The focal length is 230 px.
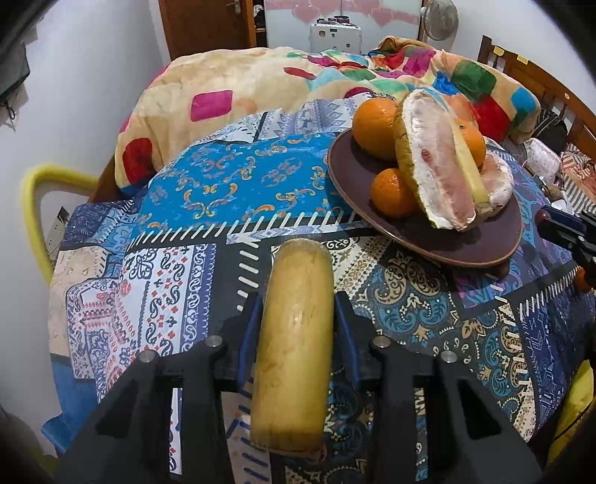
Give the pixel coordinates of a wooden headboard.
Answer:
[540, 86]

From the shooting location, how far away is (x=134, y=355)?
0.11 m

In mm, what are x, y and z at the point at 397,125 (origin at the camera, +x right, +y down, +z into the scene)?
(66, -77, 129)

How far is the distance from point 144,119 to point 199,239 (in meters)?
0.47

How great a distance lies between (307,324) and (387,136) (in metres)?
0.16

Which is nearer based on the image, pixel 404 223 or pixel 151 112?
pixel 404 223

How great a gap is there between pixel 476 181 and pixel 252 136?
0.32m

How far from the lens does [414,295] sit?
0.13 m

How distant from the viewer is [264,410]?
71 millimetres

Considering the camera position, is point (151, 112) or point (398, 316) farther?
point (151, 112)

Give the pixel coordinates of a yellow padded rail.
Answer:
[34,209]

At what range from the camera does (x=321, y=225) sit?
6.51 inches

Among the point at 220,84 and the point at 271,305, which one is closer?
the point at 271,305

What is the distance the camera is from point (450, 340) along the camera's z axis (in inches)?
4.26

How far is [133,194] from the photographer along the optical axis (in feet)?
1.42

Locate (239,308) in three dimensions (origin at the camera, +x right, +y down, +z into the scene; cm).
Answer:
(-3.6, 4.1, 13.1)

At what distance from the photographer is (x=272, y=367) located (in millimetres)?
82

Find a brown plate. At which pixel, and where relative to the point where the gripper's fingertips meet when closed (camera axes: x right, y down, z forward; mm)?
(428, 242), offset (87, -33, 5)

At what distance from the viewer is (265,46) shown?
53.03 inches

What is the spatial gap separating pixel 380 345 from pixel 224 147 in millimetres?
321
